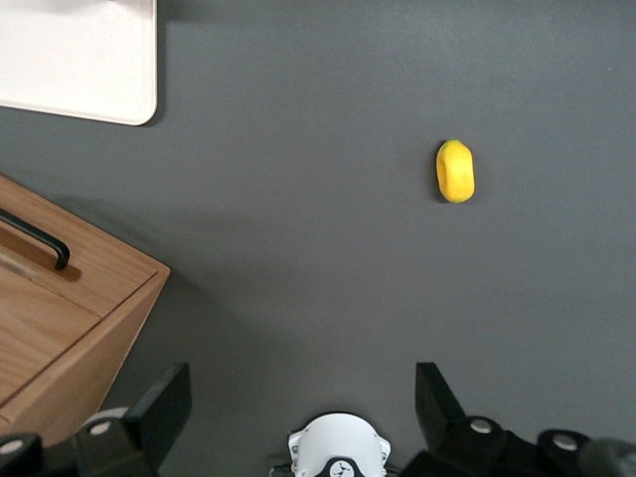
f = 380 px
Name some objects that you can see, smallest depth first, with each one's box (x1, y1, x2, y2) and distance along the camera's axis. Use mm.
1. wooden drawer box: [0, 176, 169, 445], 396 mm
2. yellow block: [436, 139, 475, 203], 492 mm
3. white tray: [0, 0, 157, 125], 503 mm

